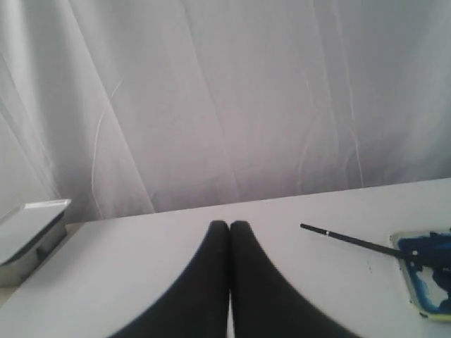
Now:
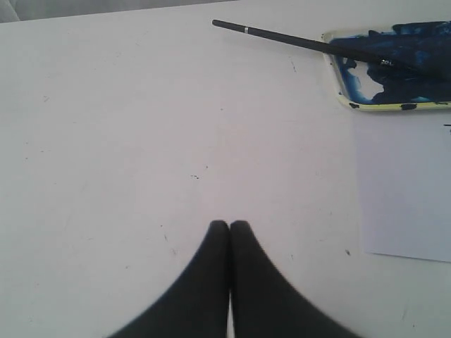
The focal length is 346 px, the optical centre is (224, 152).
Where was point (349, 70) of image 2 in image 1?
[417, 274]
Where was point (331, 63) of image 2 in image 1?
[400, 268]
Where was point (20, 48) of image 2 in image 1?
[158, 243]
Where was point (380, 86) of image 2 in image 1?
[445, 292]
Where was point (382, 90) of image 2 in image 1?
[447, 297]
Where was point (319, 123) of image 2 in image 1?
[397, 330]
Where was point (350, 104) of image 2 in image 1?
[420, 314]
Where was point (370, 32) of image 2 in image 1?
[431, 233]
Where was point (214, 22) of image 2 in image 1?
[301, 225]
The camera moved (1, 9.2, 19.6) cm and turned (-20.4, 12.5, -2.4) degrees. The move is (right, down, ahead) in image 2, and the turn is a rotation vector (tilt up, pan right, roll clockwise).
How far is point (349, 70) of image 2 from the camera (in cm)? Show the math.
In image 1: (417, 274)
Lens distortion: small
With the camera's turn undone = (417, 274) rotated by (20.4, -12.5, 2.4) degrees = (317, 146)
Shift in y = 146 - 70 = 76 px
Pixels from centre = 146 - 152 = -6 px
Depth = (focal length × move down - pixels from centre × move ahead) / shift = (346 × 9.2 - (-6) × 19.6) / 76 = (3183.2 - (-117.6)) / 76 = 3300.8 / 76 = 43.4 cm
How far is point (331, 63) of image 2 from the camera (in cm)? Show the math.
In image 1: (400, 268)
Lens distortion: small
With the camera's turn undone = (400, 268) rotated by (20.4, -12.5, 2.4) degrees = (305, 141)
Shift in y = 141 - 63 = 78 px
Pixels from centre = 141 - 152 = -11 px
Depth = (focal length × move down - pixels from centre × move ahead) / shift = (346 × 9.2 - (-11) × 19.6) / 78 = (3183.2 - (-215.6)) / 78 = 3398.8 / 78 = 43.6 cm
